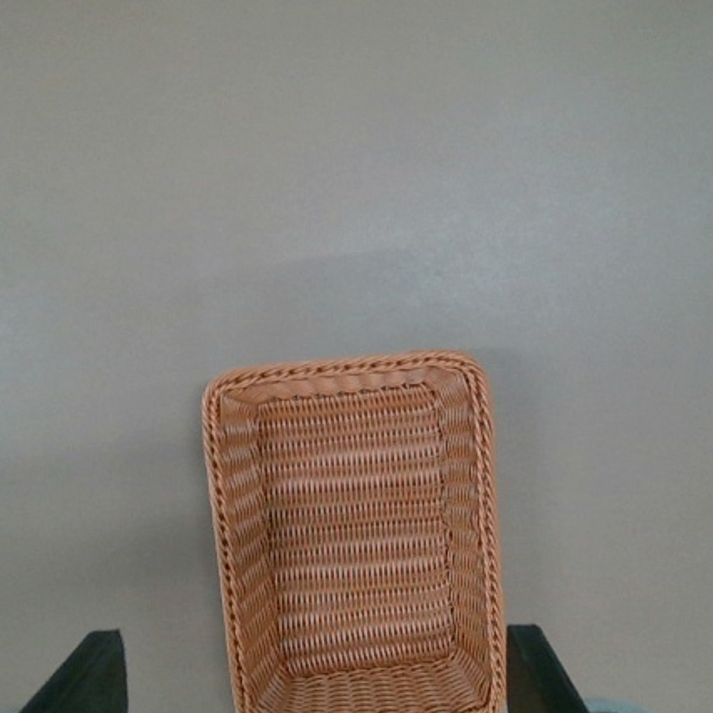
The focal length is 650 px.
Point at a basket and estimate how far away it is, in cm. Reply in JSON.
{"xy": [349, 466], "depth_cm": 60.8}
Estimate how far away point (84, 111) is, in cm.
57.7
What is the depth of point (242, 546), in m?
0.579
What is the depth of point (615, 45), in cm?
56.6
